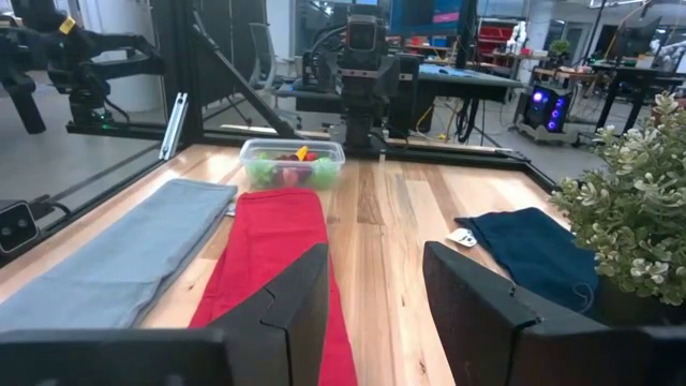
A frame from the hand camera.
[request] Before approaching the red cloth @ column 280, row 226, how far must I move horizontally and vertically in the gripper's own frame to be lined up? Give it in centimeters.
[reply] left 9.3, down 13.9
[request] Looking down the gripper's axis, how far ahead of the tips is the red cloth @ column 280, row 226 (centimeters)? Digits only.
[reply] 30.7
